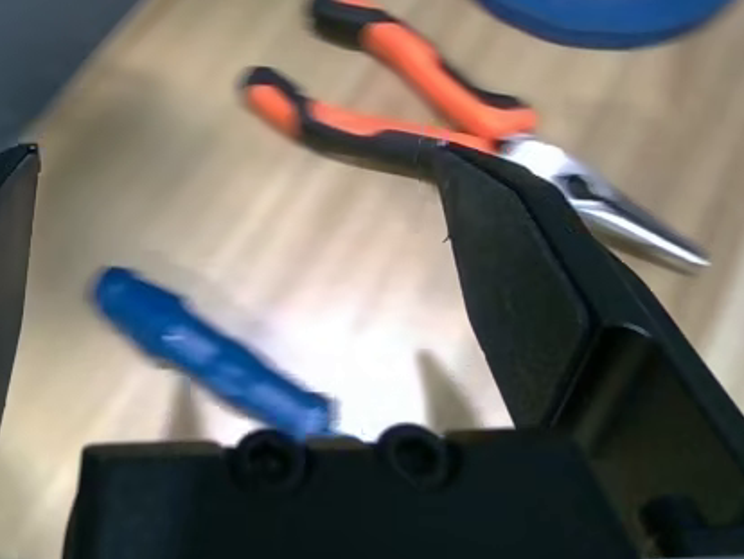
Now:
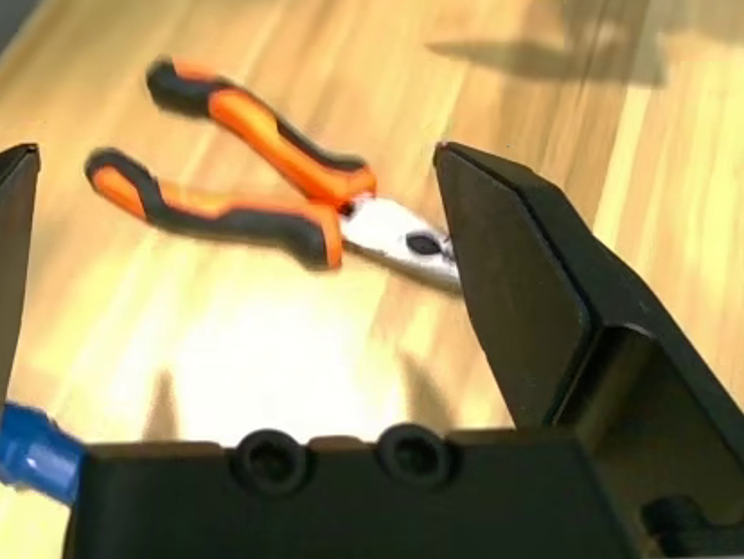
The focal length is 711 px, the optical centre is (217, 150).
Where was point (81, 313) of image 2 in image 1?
[225, 218]
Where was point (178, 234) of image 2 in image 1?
[327, 154]
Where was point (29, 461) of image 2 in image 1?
[169, 339]
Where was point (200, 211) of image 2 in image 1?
[350, 134]
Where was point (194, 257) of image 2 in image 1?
[340, 178]
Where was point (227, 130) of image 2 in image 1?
[380, 61]
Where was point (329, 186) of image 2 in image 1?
[484, 121]
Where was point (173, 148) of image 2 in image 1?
[329, 70]
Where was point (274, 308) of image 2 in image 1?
[416, 232]
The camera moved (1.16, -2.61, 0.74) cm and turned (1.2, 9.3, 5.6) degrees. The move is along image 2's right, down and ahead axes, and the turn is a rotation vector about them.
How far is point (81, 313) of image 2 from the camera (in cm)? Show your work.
Same point in image 1: (225, 218)
Lens distortion: small
Corrected for the turn = (225, 218) rotated by (-1.2, -9.3, -5.6) degrees = (116, 238)
Parallax in y = 238 - 313 = -75 px
Pixels from centre = 238 - 150 = 88 px
Depth = (focal length × move down - pixels from centre × move ahead) / parallax = (711 × (-2.61) - 88 × 0.74) / (-75) = (-1855.71 - 65.12) / (-75) = -1920.83 / (-75) = 25.6 cm
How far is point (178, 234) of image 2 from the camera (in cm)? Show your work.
Same point in image 1: (327, 154)
Lens distortion: small
Corrected for the turn = (327, 154) rotated by (-1.2, -9.3, -5.6) degrees = (212, 164)
Parallax in y = 164 - 234 = -70 px
Pixels from centre = 164 - 150 = 14 px
Depth = (focal length × move down - pixels from centre × move ahead) / parallax = (711 × (-2.61) - 14 × 0.74) / (-70) = (-1855.71 - 10.36) / (-70) = -1866.07 / (-70) = 26.7 cm
